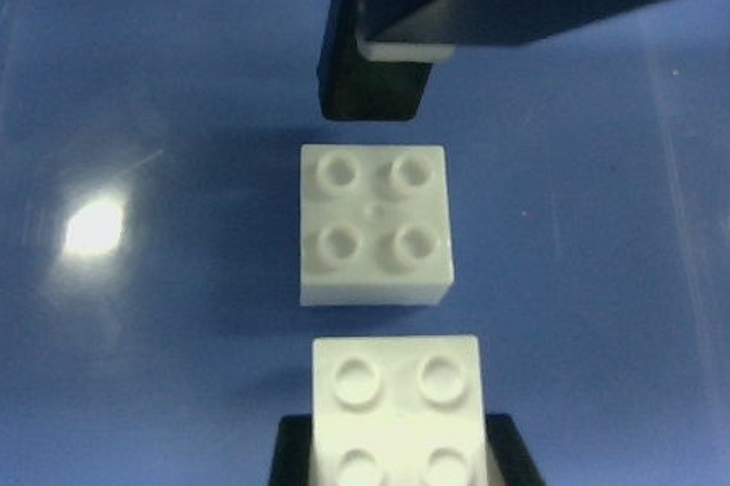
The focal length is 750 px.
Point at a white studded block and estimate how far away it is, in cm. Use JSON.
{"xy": [373, 200], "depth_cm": 16.1}
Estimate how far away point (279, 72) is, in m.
0.20
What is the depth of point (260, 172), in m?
0.18
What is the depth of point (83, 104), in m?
0.19
